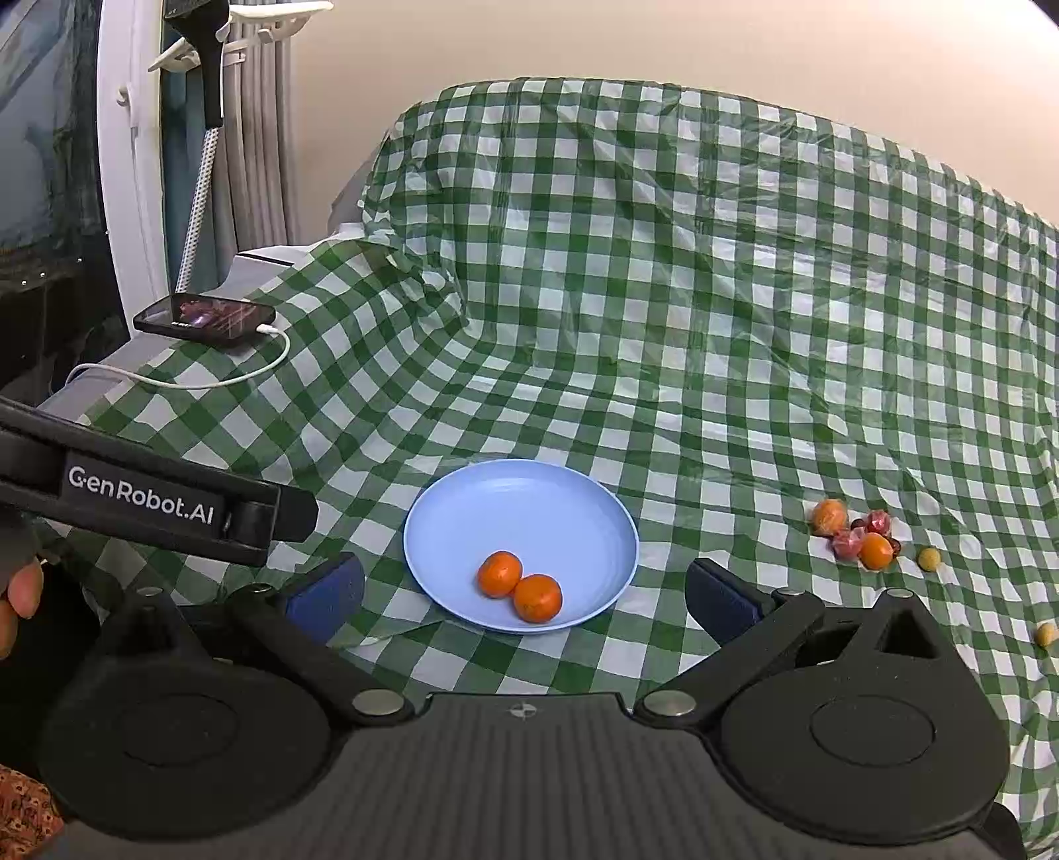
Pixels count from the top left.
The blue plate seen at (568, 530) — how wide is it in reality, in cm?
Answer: About 19.9 centimetres
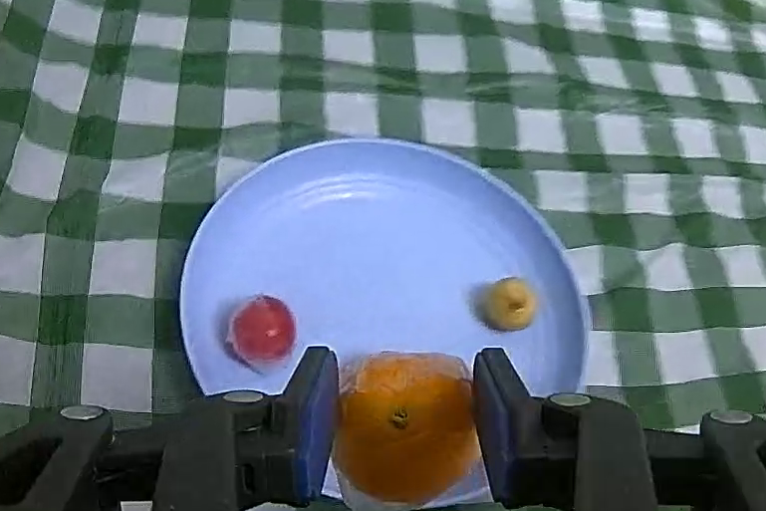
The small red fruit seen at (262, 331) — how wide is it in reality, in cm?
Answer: About 3.1 centimetres
